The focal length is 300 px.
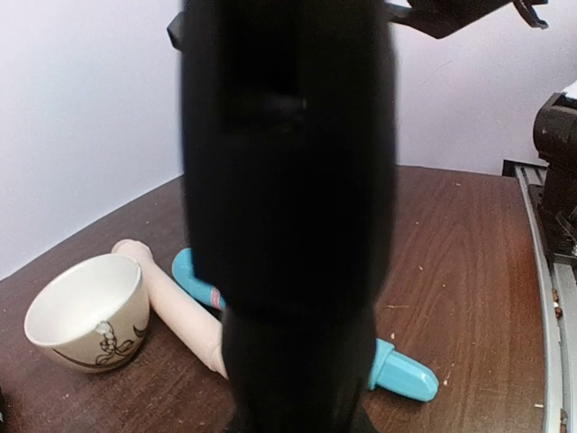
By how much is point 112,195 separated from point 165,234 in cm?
27.4

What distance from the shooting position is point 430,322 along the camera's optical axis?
212mm

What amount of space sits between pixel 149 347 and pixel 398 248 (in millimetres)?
261

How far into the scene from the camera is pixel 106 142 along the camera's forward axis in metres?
0.548

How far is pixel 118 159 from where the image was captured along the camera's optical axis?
0.579m

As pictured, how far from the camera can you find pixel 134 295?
198mm

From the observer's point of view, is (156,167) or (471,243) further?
(156,167)

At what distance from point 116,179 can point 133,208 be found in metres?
0.103

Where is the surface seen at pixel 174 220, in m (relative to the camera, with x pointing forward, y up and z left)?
(0.457, 0.008, 0.193)

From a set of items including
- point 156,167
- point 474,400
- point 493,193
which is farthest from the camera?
point 156,167

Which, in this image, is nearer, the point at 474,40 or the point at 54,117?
the point at 474,40

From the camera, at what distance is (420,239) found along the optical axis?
31.4cm

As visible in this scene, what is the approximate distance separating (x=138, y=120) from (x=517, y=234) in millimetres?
737

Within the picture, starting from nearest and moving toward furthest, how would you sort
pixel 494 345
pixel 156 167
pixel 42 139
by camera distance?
1. pixel 494 345
2. pixel 42 139
3. pixel 156 167

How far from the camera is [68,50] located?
1.408 feet

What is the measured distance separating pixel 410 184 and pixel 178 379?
409 mm

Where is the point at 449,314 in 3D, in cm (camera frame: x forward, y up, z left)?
(21.5, -7.1, -12.3)

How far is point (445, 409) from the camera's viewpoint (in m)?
0.147

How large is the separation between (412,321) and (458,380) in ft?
0.205

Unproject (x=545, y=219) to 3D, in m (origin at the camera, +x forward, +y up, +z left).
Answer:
(0.274, 0.007, -0.293)

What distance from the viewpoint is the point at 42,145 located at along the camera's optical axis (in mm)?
431

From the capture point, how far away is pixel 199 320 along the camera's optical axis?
21.2 centimetres

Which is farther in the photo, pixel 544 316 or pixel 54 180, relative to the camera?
pixel 54 180
